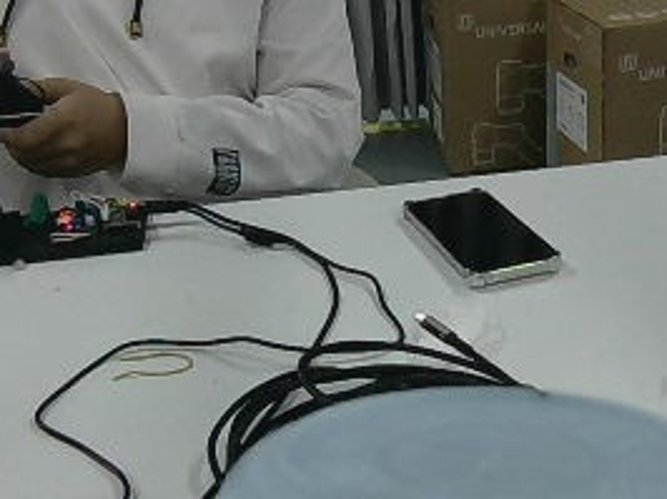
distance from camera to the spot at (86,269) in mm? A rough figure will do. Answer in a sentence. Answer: The image puts the spot at (86,269) at a depth of 972 mm.
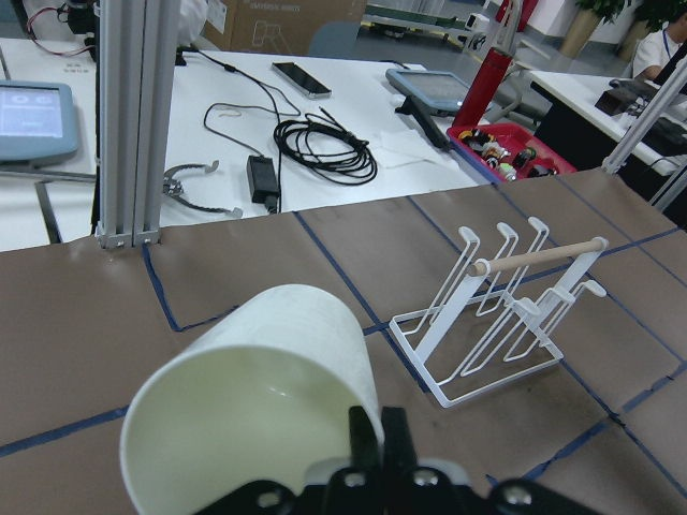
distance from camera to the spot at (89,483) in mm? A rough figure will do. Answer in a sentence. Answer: The image puts the spot at (89,483) at a depth of 419 mm.
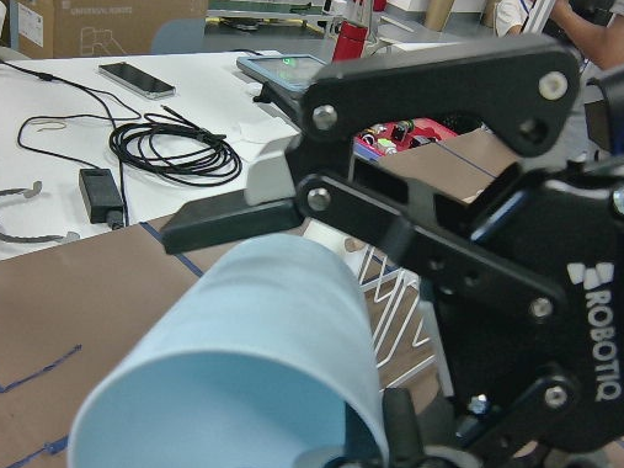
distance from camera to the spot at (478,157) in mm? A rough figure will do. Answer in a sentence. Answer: The image puts the spot at (478,157) at a depth of 1220 mm.
